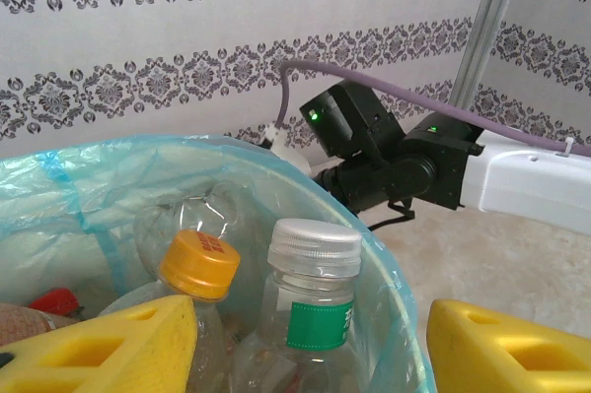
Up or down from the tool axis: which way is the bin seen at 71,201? Move the gripper down.
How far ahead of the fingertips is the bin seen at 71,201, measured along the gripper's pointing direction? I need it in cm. 12.9 centimeters ahead.
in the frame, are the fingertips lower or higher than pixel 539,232 The fingertips are lower in the frame.
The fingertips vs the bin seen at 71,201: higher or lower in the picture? The fingertips are lower in the picture.
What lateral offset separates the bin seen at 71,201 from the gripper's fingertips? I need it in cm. Should be 14.3 centimeters left.
